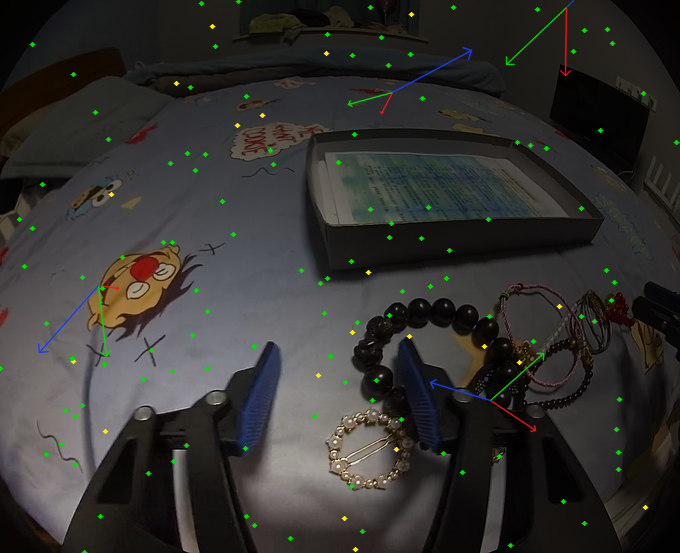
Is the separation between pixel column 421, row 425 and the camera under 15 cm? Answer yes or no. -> Yes.
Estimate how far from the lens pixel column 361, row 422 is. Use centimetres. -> Roughly 11.1 cm.
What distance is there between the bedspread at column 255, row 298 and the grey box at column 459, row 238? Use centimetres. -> Roughly 13.6 cm.
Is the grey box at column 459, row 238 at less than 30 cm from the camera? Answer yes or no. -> Yes.
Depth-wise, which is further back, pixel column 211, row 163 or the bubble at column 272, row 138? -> The bubble at column 272, row 138.
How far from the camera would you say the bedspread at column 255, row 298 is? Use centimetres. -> Roughly 15.4 cm.
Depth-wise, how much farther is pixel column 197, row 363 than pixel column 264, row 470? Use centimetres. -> Roughly 2.5 cm.
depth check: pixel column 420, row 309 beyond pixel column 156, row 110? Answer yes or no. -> No.
